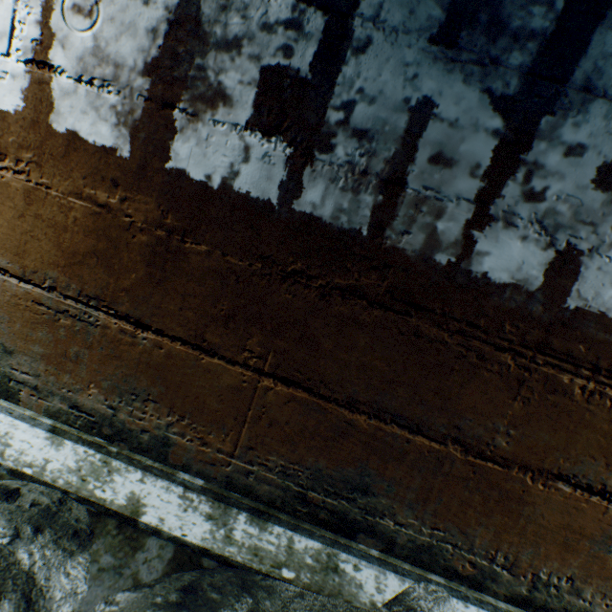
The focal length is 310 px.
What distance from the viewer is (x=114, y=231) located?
94 cm

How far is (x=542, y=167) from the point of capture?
2.56 feet

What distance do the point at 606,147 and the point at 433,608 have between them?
1384 millimetres

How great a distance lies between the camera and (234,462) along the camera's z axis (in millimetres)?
1019

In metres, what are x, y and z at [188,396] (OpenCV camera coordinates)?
(-0.38, 0.30, 1.00)

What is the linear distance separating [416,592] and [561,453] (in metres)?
0.62

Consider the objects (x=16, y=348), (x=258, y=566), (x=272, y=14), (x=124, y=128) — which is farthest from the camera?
(x=16, y=348)

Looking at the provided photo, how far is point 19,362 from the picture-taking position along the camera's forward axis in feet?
3.46

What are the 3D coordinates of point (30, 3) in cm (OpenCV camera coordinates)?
(-78, -85, 86)

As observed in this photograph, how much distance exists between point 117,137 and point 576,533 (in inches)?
70.9

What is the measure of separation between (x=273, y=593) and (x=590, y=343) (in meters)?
1.16

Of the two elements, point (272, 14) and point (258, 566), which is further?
point (258, 566)

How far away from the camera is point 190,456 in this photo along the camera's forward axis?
1.03 m

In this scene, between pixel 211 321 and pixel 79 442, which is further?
pixel 79 442

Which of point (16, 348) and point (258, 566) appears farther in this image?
point (16, 348)

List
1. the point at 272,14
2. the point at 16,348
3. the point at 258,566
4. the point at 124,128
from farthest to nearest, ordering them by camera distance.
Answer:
1. the point at 16,348
2. the point at 258,566
3. the point at 124,128
4. the point at 272,14

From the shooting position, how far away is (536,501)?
36.2 inches

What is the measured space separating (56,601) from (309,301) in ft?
3.20

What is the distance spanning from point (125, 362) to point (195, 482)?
1.52ft

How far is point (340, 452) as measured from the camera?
97 cm

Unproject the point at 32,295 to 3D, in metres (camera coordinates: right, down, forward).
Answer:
(-0.90, -0.03, 1.01)

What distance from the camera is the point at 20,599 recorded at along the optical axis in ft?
2.33

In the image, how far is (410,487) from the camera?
3.15 ft
